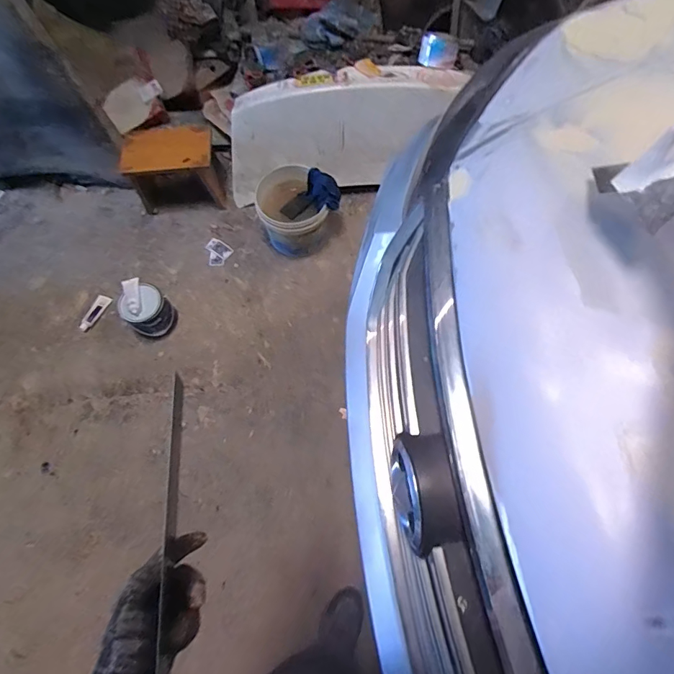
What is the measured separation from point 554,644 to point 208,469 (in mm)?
1078

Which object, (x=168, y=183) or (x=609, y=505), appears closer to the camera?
(x=609, y=505)

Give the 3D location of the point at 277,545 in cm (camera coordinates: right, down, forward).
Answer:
(-17.2, 60.3, 124.6)

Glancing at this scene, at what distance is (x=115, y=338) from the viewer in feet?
4.667

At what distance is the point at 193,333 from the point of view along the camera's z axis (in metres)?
1.512

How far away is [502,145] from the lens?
24.71 inches

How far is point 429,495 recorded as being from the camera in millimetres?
552

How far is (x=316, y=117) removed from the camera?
1502 mm

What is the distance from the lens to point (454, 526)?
20.76 inches

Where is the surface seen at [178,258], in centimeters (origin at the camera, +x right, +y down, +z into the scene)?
(-59.8, -29.6, 162.8)

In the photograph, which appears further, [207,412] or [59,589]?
[207,412]

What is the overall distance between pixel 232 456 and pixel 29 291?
33.52 inches

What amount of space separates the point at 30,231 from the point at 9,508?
891 millimetres

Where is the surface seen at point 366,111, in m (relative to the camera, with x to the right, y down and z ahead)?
(0.103, -0.791, 1.514)

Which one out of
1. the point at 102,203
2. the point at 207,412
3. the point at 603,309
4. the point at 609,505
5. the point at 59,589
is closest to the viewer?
the point at 609,505

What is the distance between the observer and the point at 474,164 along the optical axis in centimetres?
63.9

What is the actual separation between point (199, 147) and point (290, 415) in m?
1.138

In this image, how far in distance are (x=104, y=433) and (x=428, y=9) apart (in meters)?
1.819

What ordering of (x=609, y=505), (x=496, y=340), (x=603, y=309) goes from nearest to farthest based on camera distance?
(x=609, y=505) < (x=603, y=309) < (x=496, y=340)

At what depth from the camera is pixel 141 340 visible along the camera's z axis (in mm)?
1448

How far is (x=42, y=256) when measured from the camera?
4.777 feet

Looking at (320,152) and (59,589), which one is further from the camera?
(320,152)

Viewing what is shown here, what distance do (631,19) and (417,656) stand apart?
3.242 feet
